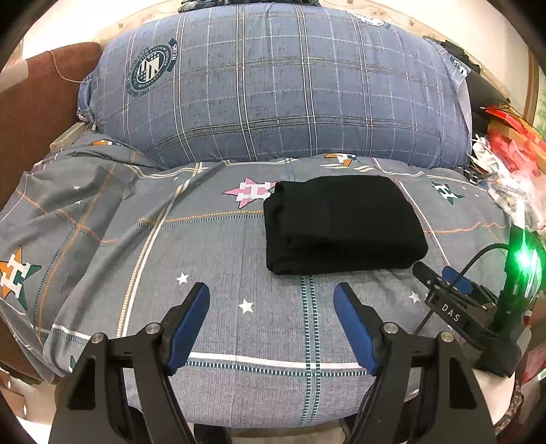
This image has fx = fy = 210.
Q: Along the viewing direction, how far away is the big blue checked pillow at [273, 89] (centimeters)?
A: The big blue checked pillow at [273, 89] sits about 41 centimeters away.
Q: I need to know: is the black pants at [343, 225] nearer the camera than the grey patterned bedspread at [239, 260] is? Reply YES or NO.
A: YES
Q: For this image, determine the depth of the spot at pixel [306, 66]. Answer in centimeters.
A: Somewhere near 39 centimeters.
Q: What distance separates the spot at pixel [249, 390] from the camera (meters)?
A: I'd say 0.17 meters.
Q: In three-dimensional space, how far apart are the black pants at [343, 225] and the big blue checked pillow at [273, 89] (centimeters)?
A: It comes to 38 centimeters.
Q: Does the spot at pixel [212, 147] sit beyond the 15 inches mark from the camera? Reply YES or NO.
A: YES
